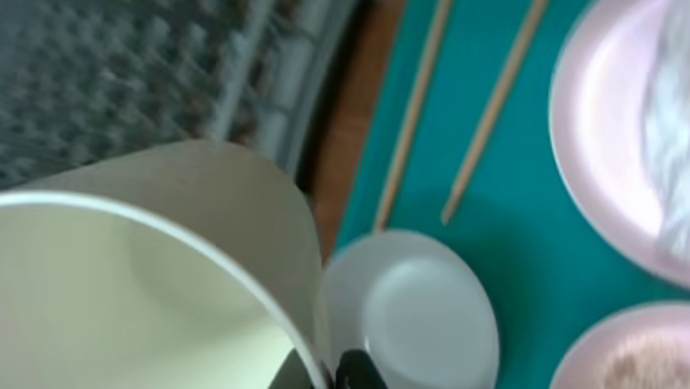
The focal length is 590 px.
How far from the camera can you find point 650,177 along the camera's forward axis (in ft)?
1.024

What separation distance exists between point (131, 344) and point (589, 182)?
258mm

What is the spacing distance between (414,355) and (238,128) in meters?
0.178

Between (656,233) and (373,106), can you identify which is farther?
(373,106)

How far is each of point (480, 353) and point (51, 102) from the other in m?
0.491

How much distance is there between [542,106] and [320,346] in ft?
0.989

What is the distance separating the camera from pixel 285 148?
15.58 inches

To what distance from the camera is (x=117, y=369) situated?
0.446 ft

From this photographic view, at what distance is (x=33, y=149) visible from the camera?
598 millimetres

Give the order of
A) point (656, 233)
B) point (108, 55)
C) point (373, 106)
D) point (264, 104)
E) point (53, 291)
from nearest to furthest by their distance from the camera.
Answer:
point (53, 291) < point (656, 233) < point (264, 104) < point (373, 106) < point (108, 55)

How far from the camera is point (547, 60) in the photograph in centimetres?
35.4

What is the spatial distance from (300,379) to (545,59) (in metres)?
0.319

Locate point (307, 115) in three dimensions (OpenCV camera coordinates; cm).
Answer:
(-2.6, -5.5, 40.5)

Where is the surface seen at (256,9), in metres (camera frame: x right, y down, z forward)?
(-0.053, -0.111, 0.349)

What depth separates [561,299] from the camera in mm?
333

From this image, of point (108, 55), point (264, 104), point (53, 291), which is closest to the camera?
point (53, 291)

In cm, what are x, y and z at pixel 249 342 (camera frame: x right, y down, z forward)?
(-2.5, 3.9, 15.7)

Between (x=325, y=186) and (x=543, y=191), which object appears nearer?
(x=543, y=191)

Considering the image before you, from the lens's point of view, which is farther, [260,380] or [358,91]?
[358,91]

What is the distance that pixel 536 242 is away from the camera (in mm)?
344

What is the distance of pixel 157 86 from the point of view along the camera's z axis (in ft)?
1.698

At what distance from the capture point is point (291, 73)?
38.2 centimetres
